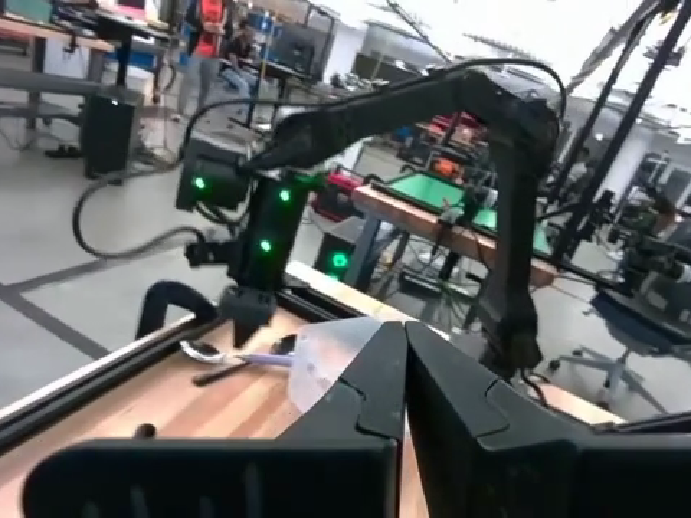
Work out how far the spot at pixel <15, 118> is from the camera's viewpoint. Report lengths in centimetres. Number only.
370.2

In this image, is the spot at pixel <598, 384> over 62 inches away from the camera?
Yes.

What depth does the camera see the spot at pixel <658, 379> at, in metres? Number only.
2.989

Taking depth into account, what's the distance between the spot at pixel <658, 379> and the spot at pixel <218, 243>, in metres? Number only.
3.433

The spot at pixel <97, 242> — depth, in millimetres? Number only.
2549

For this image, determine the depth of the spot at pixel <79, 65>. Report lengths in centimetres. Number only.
359.5

